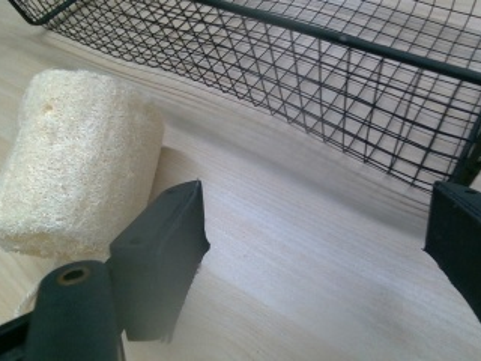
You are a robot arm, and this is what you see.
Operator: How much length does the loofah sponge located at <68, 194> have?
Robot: Around 8.5 cm long.
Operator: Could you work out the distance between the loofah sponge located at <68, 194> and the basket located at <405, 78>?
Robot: The distance is about 19.2 cm.
